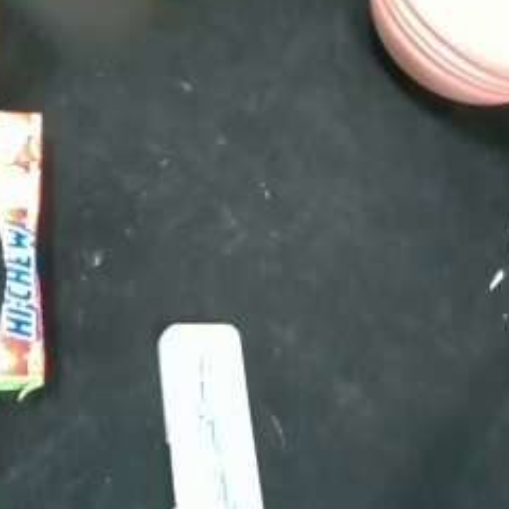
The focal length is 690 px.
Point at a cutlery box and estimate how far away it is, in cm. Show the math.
Pixel: (215, 474)
Endpoints: (173, 478), (258, 470)
Span in pixels = √((258 - 173)² + (478 - 470)²) = 85 px
Physical span ≈ 3.6 cm
Depth = focal length × physical span / span in pixels = 690 × 3.6 / 85 = 29.2 cm
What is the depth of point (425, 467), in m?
0.32
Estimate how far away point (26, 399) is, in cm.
28.0
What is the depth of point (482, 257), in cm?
39.2
